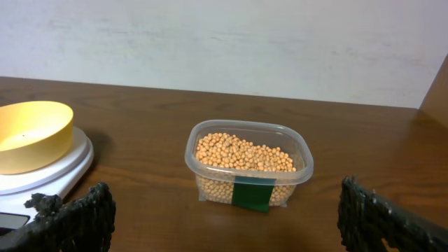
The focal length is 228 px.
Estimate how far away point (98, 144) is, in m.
0.395
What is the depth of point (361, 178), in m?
0.347
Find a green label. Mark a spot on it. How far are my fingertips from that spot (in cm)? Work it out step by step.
Where the fingertips would meet: pixel (221, 208), depth ≈ 9.5 cm
Green label: pixel (253, 195), depth ≈ 27.4 cm
Forward = object depth - fingertip depth = 27.4 - 9.5 = 17.9 cm
Right of the fingertips ≈ 3.9 cm
Down from the fingertips ≈ 5.0 cm
Total distance = sqrt(forward^2 + right^2 + down^2) = sqrt(17.9^2 + 3.9^2 + 5.0^2) = 19.0 cm
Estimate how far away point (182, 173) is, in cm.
34.5
